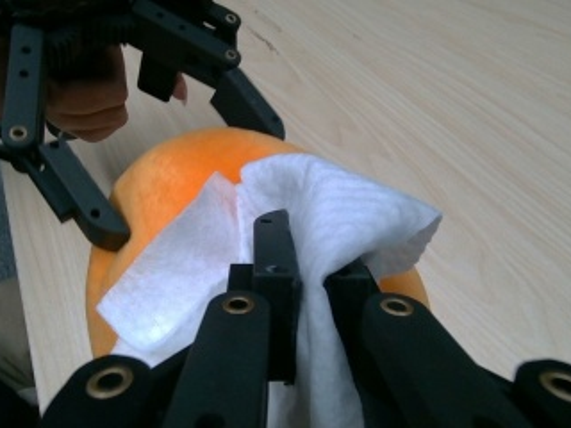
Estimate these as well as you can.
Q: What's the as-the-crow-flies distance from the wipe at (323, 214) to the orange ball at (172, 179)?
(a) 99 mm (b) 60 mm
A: b
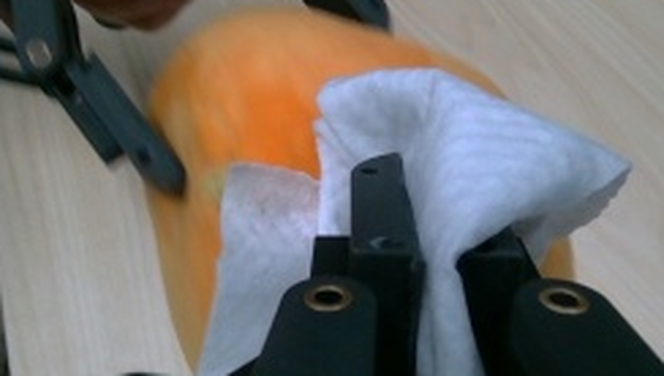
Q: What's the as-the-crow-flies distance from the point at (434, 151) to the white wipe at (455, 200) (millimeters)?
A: 14 mm.
